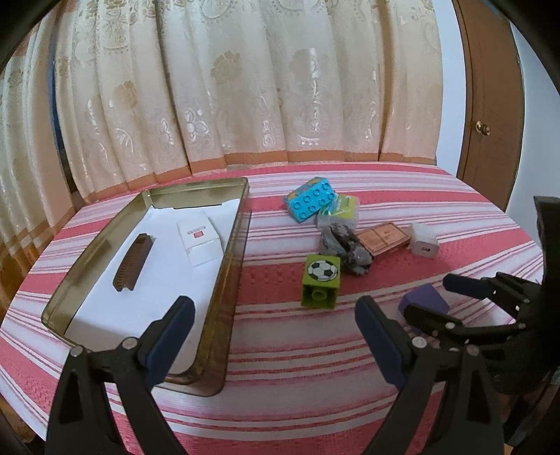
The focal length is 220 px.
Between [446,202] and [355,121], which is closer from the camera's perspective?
[446,202]

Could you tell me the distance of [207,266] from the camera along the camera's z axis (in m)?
0.23

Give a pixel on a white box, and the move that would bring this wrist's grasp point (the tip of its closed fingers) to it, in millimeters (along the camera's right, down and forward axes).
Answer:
(199, 238), offset (-83, -36, 98)

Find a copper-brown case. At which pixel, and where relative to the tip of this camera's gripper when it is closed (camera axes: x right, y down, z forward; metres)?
(383, 239), offset (0.130, -0.034, 0.100)

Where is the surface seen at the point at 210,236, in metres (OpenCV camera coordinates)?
(-0.070, -0.003, 0.230)

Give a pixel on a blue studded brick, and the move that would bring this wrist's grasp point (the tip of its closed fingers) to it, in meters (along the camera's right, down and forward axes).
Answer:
(311,203), offset (0.050, -0.083, 0.146)

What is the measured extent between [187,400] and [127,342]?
0.10 meters

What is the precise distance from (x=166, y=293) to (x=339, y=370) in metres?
0.18

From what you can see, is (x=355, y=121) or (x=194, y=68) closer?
(x=194, y=68)

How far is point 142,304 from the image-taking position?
7.29 inches

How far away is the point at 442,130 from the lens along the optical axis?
45.8 cm

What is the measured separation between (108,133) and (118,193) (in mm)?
178

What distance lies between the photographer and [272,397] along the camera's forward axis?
122 millimetres

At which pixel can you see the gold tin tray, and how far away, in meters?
[231, 245], 0.187 meters

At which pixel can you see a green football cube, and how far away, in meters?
[320,280], 0.171 meters

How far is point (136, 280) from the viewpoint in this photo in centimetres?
21.1

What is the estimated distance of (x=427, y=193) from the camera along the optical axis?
37.0 centimetres

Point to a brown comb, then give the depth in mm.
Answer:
(133, 262), 214 mm

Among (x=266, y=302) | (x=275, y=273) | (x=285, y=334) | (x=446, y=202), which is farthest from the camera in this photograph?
(x=446, y=202)

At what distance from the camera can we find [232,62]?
0.34 m

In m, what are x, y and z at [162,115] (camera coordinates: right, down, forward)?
(-0.251, -0.280, 0.377)

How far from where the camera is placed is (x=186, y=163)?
474 millimetres

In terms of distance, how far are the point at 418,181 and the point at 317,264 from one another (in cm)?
42.5
